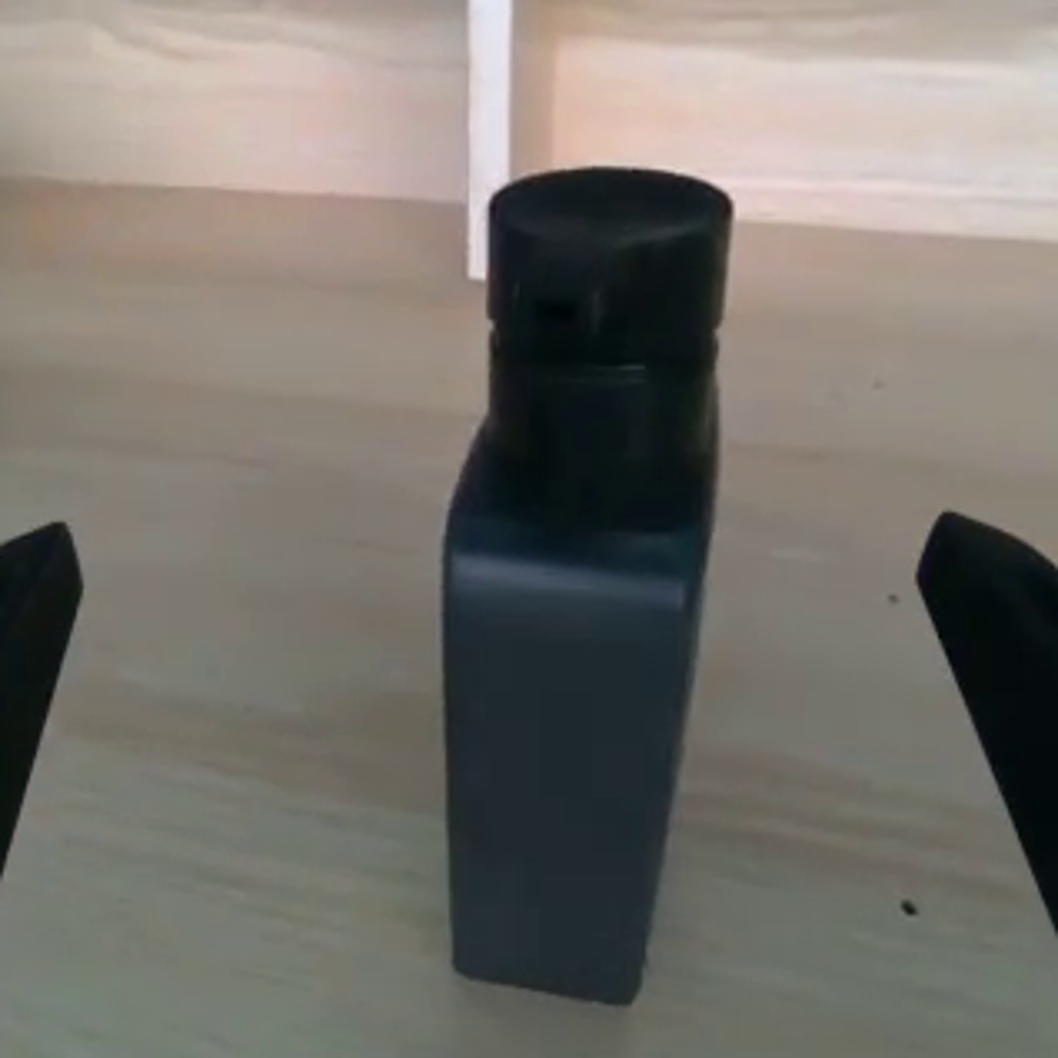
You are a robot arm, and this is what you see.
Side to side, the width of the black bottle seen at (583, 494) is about 3.3 centimeters.
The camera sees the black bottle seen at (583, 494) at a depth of 14.2 centimeters.
